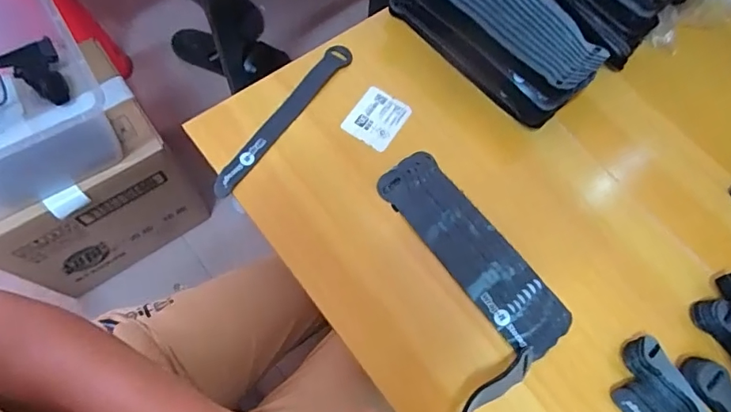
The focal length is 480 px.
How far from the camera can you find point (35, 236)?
0.67 meters

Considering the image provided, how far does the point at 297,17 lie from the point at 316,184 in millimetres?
1040

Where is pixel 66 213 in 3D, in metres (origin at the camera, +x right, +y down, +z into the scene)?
(-0.406, 0.010, 0.648)

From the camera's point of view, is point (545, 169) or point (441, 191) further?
point (545, 169)

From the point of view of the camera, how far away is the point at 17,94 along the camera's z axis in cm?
68.1

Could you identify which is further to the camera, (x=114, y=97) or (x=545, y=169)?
(x=114, y=97)

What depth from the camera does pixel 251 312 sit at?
1.644 ft

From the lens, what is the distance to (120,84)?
710 millimetres

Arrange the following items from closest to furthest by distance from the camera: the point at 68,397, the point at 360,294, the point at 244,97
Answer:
the point at 68,397
the point at 360,294
the point at 244,97

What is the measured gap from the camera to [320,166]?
0.45 meters

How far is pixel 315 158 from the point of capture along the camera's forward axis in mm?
448

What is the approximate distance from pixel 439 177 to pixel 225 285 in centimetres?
25.2

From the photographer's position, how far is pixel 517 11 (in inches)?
17.30

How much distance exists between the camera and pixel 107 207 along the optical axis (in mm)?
719

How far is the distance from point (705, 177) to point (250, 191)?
477 mm

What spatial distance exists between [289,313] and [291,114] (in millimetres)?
205

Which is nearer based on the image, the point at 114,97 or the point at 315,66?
the point at 315,66

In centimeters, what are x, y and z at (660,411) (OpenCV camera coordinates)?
(22.6, 15.7, 36.6)

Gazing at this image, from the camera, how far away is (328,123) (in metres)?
0.46

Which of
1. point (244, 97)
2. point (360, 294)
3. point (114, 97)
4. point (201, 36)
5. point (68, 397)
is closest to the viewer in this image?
point (68, 397)

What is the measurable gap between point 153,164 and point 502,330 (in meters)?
0.55

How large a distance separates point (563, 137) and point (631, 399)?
0.25m

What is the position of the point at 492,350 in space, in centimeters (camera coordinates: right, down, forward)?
(10.5, 12.0, 39.6)
